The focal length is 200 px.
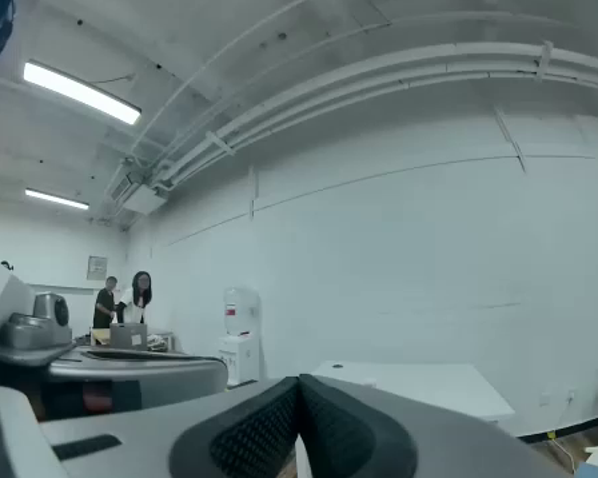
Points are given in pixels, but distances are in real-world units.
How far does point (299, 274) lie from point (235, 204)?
123.8cm

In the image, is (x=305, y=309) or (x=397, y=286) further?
(x=305, y=309)

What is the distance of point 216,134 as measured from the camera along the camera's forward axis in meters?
1.876

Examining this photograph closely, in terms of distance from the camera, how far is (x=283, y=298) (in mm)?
1732

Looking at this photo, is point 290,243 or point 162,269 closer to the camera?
point 290,243

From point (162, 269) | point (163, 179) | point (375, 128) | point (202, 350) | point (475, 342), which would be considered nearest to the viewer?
point (475, 342)

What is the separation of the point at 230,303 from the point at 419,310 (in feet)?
5.089

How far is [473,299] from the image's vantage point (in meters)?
1.027

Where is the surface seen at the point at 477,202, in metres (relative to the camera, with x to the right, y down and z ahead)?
(1.245, -0.308, 1.164)

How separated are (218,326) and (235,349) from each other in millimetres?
693

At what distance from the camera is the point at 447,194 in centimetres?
128.4

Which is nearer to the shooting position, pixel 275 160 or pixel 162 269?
pixel 275 160

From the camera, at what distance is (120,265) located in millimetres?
3977

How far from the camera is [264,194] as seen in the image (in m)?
2.193

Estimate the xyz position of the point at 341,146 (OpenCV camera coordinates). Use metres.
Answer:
(0.392, -0.888, 1.863)

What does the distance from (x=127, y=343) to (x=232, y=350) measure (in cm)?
86.3

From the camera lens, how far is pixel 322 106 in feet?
5.456

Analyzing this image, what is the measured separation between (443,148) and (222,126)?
265.2 cm

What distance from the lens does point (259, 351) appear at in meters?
1.702

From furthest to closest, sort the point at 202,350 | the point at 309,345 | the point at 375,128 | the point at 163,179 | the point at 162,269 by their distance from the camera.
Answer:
the point at 162,269, the point at 163,179, the point at 202,350, the point at 375,128, the point at 309,345

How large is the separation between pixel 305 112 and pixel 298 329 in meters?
1.908

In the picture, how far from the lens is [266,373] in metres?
1.620

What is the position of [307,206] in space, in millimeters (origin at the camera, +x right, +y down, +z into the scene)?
(79, -300, 1851)
